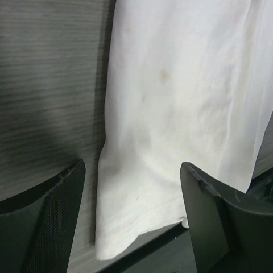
The left/right gap between the gripper fingers and the cream-white t-shirt near (195,85) measures 5 cm to the right.
The estimated depth of the cream-white t-shirt near (195,85) from the camera is 19 cm.
